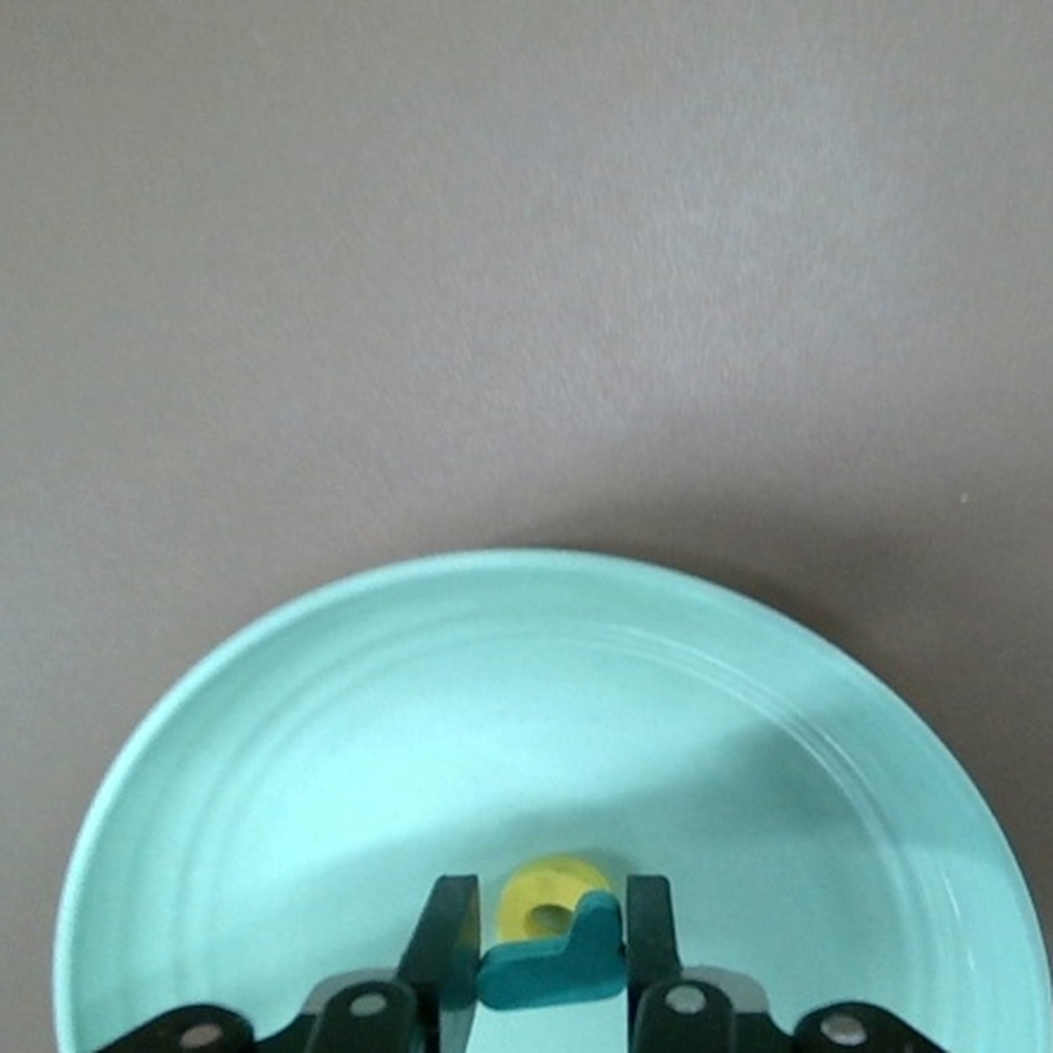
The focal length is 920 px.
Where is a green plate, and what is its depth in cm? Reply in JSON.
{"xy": [486, 711], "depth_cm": 18.8}
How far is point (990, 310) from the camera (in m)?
0.175
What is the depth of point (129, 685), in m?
0.202
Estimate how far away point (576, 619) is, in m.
0.177
